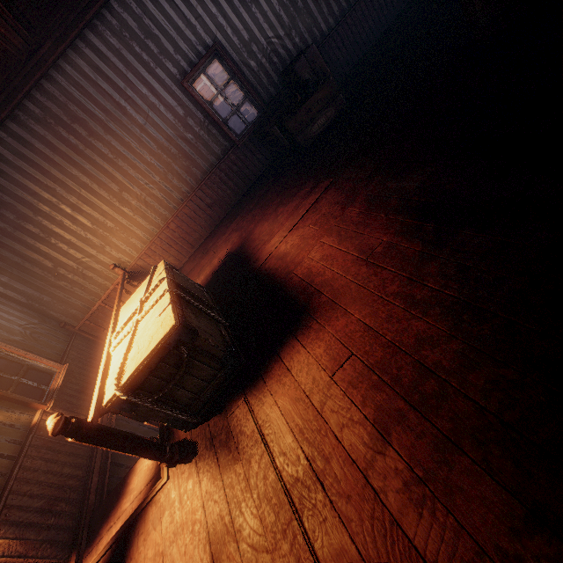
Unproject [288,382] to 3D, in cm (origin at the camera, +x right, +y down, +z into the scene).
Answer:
(6, 87, 242)

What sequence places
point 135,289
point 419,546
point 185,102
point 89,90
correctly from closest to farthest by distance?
1. point 419,546
2. point 89,90
3. point 185,102
4. point 135,289

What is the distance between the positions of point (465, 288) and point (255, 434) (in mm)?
1926

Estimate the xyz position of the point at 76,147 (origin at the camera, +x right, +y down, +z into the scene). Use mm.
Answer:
(-3749, -2459, 5160)

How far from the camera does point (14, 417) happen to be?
3.80 m

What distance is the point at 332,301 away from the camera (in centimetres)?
264

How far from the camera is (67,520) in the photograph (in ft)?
10.6

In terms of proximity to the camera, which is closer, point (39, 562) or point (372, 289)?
point (372, 289)

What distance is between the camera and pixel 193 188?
6195mm

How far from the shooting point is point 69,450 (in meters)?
3.90

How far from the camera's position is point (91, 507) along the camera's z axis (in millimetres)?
3475

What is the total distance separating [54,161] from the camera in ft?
16.7

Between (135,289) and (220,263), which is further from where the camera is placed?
(135,289)

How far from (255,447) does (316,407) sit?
61 cm

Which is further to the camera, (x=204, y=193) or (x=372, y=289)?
(x=204, y=193)

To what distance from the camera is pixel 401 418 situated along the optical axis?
5.51ft

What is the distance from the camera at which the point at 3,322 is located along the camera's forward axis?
4.99 metres

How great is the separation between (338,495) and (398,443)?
479 millimetres

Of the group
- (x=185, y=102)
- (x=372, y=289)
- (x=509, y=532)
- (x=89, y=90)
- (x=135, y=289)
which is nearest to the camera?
(x=509, y=532)

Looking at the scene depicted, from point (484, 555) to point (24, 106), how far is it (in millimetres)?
7452

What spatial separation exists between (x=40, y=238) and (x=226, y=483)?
227 inches

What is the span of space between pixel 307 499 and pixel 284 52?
24.8 feet

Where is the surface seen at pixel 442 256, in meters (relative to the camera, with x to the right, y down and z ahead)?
(1.22, -0.19, 2.13)
